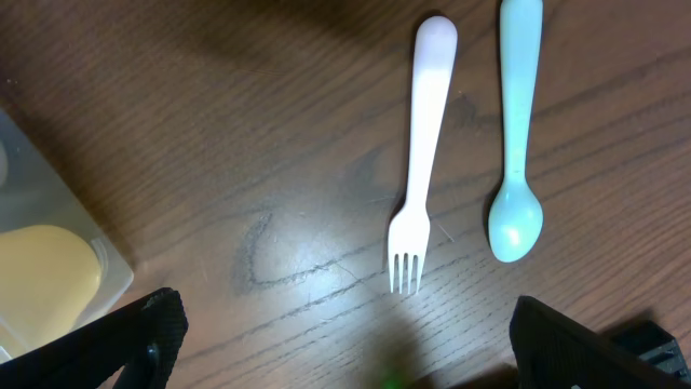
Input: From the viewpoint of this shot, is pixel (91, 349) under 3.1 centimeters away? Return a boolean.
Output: false
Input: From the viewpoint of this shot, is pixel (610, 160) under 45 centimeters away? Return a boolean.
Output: true
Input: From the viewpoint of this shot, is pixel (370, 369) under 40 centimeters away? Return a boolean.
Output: true
